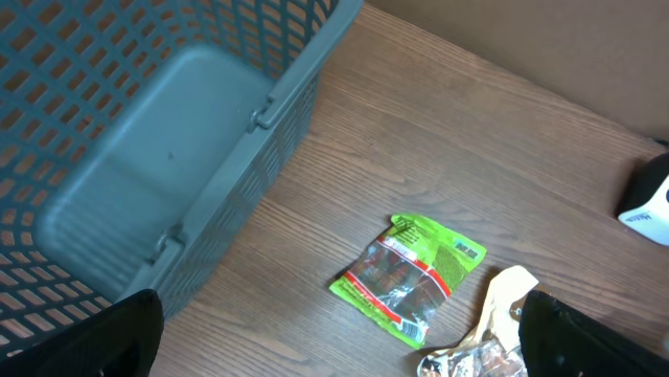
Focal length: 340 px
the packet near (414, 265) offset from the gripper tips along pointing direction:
281 mm
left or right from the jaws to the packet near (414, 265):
Right
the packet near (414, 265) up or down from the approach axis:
Down
